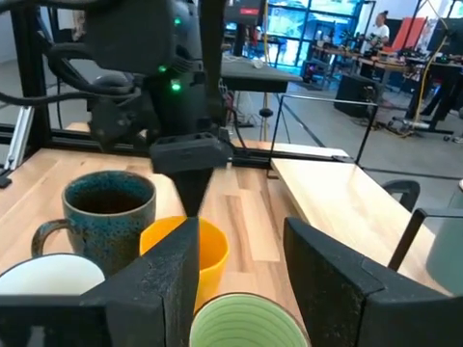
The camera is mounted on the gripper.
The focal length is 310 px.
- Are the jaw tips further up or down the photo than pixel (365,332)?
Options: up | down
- up
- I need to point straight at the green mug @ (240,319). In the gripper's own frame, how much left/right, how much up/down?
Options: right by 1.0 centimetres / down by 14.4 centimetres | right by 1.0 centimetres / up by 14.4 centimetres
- right by 1.0 centimetres / down by 14.4 centimetres
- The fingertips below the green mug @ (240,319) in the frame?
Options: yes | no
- no
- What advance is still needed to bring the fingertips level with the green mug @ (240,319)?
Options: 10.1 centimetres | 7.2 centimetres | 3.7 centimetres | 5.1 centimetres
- 10.1 centimetres
